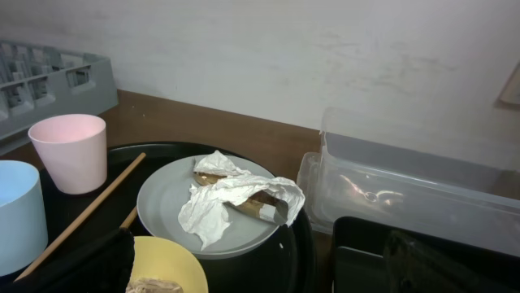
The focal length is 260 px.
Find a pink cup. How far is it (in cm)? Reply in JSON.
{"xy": [69, 133], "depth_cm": 33.7}
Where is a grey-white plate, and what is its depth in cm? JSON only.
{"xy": [163, 196], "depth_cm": 35.3}
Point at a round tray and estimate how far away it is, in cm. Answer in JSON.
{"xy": [275, 268], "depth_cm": 27.9}
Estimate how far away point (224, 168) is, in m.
0.358
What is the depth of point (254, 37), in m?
0.560
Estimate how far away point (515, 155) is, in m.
0.404
